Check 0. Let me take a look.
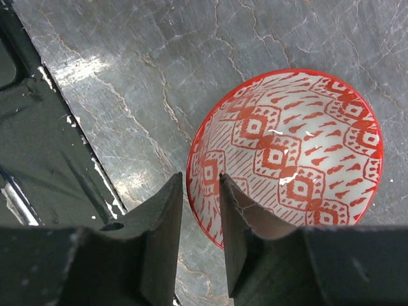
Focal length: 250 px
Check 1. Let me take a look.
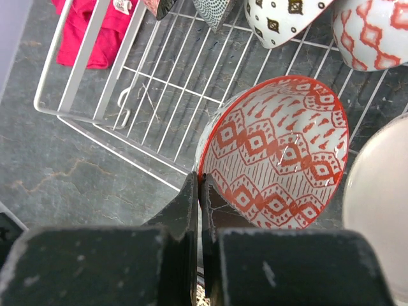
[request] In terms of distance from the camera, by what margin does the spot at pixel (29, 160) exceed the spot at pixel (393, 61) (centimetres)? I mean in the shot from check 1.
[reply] It's 30.4 cm deeper.
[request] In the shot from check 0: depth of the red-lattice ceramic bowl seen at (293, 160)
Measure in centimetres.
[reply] Roughly 18.8 cm.
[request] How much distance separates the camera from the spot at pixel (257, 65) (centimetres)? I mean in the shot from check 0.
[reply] Estimated at 18.1 cm.
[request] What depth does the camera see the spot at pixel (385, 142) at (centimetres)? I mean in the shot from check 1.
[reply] About 17.2 cm.
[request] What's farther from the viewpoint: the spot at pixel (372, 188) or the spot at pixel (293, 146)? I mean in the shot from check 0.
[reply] The spot at pixel (293, 146), by depth.
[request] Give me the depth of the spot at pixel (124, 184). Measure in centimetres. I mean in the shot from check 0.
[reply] Somewhere near 19.1 cm.
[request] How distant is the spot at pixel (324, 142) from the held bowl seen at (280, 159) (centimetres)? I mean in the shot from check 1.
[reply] ~3.5 cm
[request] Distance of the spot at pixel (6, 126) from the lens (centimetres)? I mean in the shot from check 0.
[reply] Maybe 16.8 cm.
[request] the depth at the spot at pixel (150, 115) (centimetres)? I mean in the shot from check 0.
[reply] 18.0 cm.
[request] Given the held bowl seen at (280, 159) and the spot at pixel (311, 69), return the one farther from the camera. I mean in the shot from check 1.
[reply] The spot at pixel (311, 69) is more distant.
